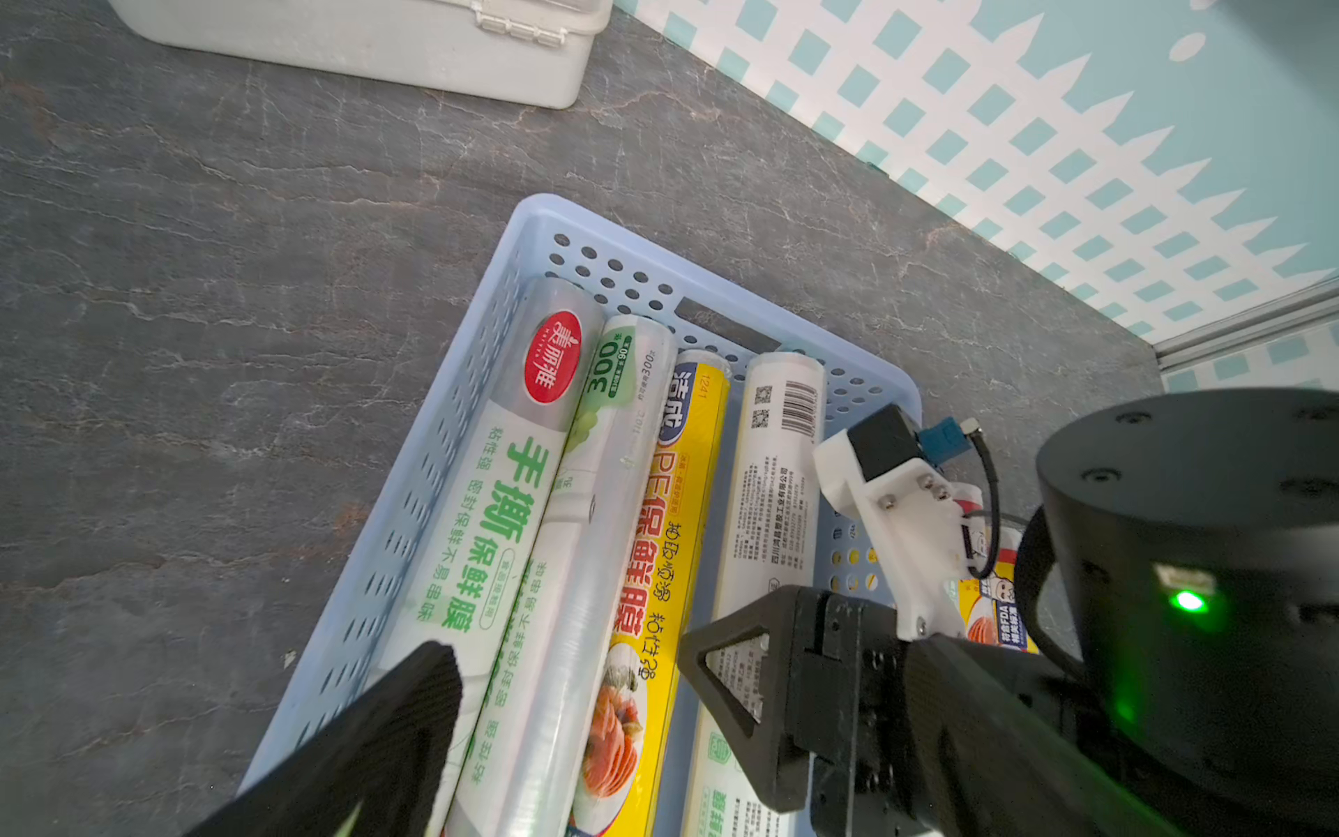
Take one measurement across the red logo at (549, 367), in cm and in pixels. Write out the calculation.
Physical size ~ 5.0 cm
Edge pixels: (538, 401), (569, 312)
Size in the image = sqrt((569 - 538)**2 + (401 - 312)**2) = 94 px
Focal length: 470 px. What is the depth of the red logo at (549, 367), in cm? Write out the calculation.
Distance = focal length * physical size / size in the image = 470 * 5.0 / 94 = 25.0 cm
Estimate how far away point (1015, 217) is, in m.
0.560
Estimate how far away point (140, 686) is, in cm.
18.4
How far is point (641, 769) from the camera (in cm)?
20.7
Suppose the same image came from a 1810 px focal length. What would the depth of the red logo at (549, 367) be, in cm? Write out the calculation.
Distance = focal length * physical size / size in the image = 1810 * 5.0 / 94 = 96.3 cm
